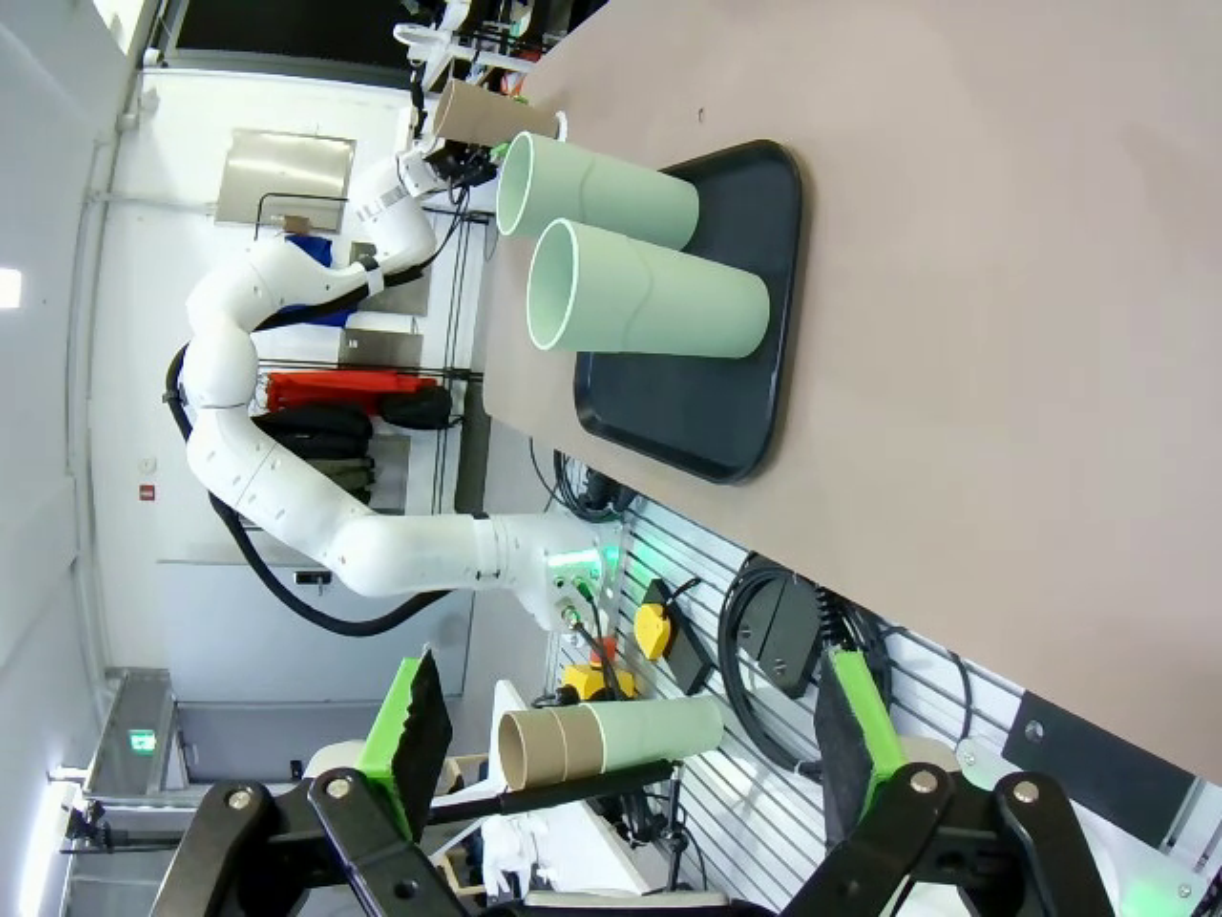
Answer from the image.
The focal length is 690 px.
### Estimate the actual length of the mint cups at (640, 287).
About 17.5 cm.

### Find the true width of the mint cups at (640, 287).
About 7.5 cm.

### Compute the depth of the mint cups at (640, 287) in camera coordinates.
About 42.7 cm.

